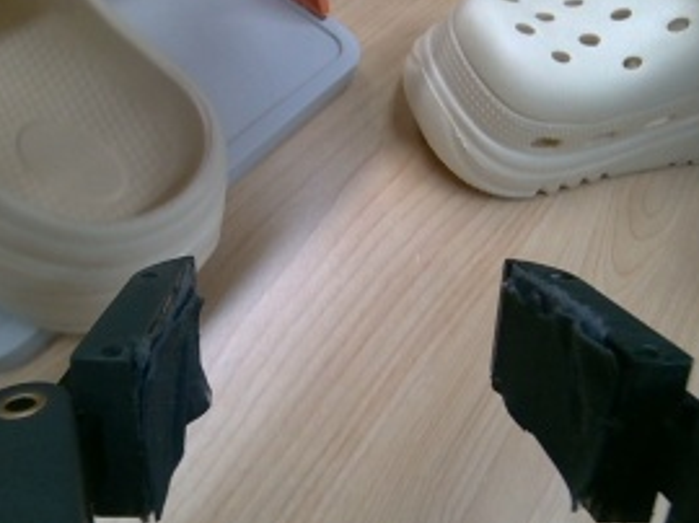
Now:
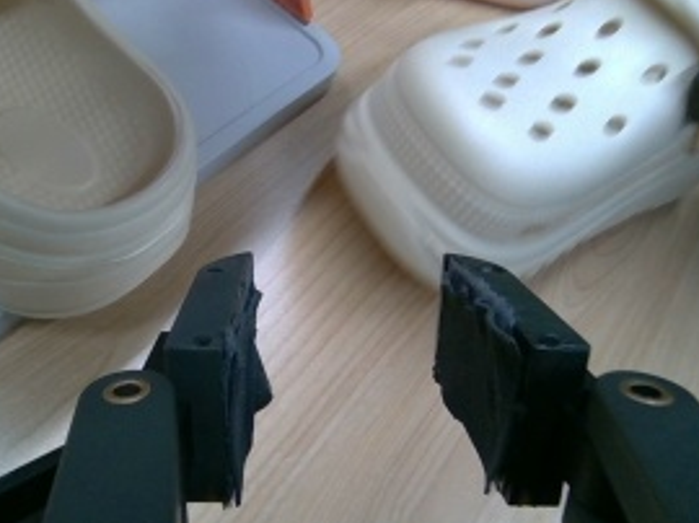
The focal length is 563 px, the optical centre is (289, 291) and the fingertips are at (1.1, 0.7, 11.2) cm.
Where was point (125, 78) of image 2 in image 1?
[150, 83]
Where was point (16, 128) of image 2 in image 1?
[43, 141]
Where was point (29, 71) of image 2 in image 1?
[52, 82]
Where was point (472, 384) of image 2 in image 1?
[547, 395]
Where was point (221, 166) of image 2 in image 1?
[251, 166]
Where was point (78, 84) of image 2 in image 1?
[102, 92]
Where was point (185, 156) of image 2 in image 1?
[215, 158]
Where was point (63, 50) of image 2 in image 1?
[84, 59]
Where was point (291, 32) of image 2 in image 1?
[309, 27]
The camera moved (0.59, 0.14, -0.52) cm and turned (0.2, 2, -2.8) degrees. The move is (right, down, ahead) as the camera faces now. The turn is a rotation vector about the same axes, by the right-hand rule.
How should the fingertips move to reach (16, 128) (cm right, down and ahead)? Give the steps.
Match in image 1: (43, 141)
Lens distortion: small
Corrected for the turn = (43, 141) rotated by (-0.2, -2, 2.8) degrees = (27, 128)
Shift in x = 27 - 16 = 11 px
Pixels from centre = 27 - 289 = -262 px
Depth = (focal length × move right - pixels from centre × move ahead) / shift = (563 × 0.59 - (-262) × (-0.52)) / 11 = (332.17 - 136.24) / 11 = 195.93 / 11 = 17.8 cm
Right of the camera = (x - centre x) × depth / focal length = (16 - 289) × 17.8 / 563 = -8.6 cm
Down from the camera = (y - centre y) × depth / focal length = (128 - 291) × 17.8 / 563 = -5.2 cm
Offset = (right, down, depth) - fingertips = (-8.6, -5.2, 17.8) - (1.1, 0.7, 11.2) = (-9.7, -5.9, 6.6) cm
Would closing now pinch that exact spot? no
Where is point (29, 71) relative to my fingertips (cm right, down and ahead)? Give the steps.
Match in image 1: (52, 82)
Lens distortion: small
Corrected for the turn = (52, 82) rotated by (-0.2, -2, 2.8) degrees = (40, 69)
Shift in x = 40 - 29 = 11 px
Pixels from centre = 40 - 289 = -249 px
Depth = (focal length × move right - pixels from centre × move ahead) / shift = (563 × 0.59 - (-249) × (-0.52)) / 11 = (332.17 - 129.48) / 11 = 202.69 / 11 = 18.4 cm
Right of the camera = (x - centre x) × depth / focal length = (29 - 289) × 18.4 / 563 = -8.5 cm
Down from the camera = (y - centre y) × depth / focal length = (71 - 291) × 18.4 / 563 = -7.2 cm
Offset = (right, down, depth) - fingertips = (-8.5, -7.2, 18.4) - (1.1, 0.7, 11.2) = (-9.6, -7.9, 7.2) cm
Would closing now pinch that exact spot? no
